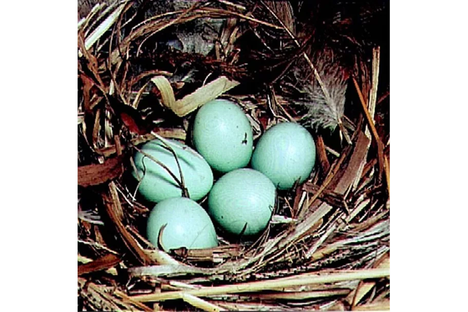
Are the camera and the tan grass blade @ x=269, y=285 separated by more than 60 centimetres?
no

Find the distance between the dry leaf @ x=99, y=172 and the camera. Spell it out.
thirty-five centimetres

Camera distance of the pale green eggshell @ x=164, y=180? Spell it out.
thirty-seven centimetres

